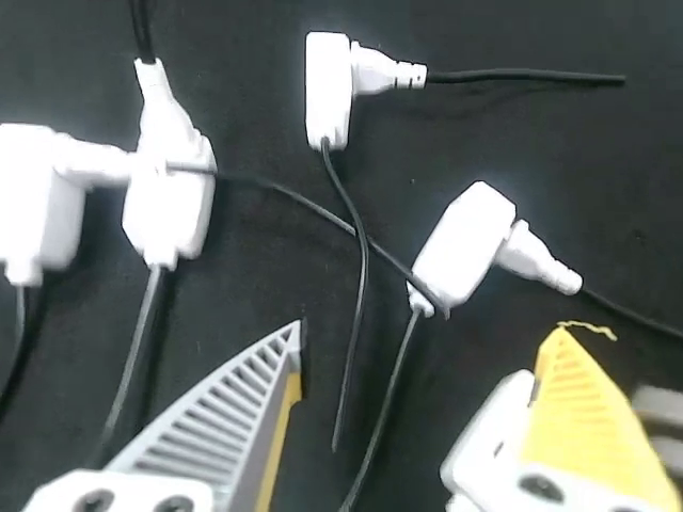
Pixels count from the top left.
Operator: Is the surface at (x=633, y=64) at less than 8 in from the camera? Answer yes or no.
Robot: No.
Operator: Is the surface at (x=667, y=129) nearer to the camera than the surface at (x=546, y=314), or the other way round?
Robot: The surface at (x=546, y=314).
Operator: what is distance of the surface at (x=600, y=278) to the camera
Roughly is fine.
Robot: About 9 in.
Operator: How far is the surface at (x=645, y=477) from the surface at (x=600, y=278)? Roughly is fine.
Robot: About 7 in.
